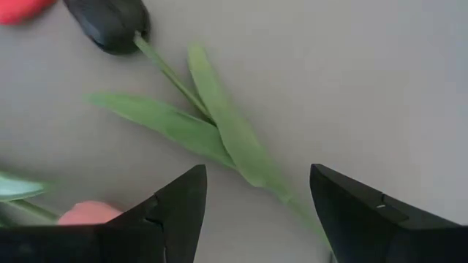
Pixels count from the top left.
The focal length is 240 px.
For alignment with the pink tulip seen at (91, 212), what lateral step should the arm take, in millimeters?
left 77 millimeters
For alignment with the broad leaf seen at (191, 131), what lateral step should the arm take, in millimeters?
left 33 millimeters
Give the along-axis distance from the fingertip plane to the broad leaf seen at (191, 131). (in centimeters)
2 centimeters
